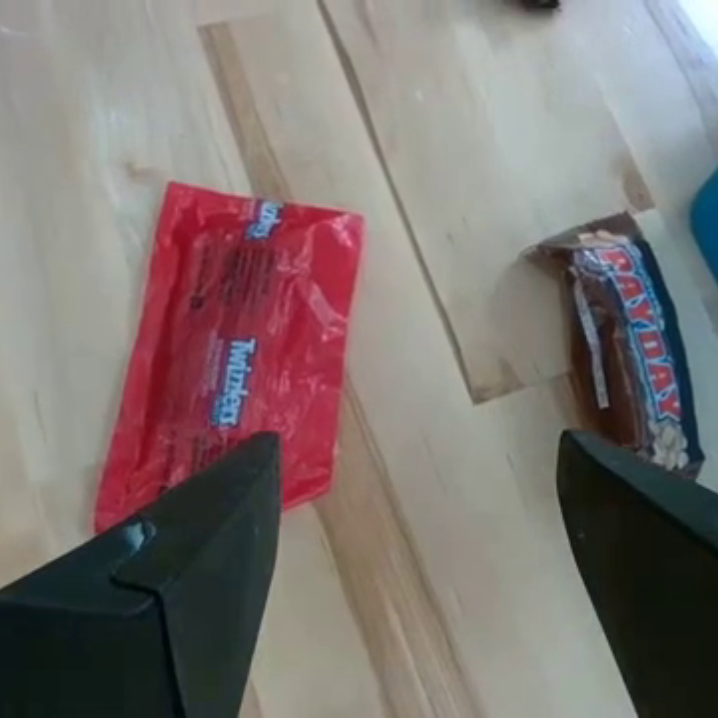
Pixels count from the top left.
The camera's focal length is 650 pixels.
Say the depth of the red packet at pixel (236, 369). (Unit: inches)

7.4 in

Does the TCP fall short of the brown bar at pixel (631, 350) after 2 in along its heading? Write 1 for yes and 0 for no.

1

For this frame, decide whether the end effector is aligned with the red packet at pixel (236, 369) to within 1 in. Write 1 for yes and 0 for no.

0

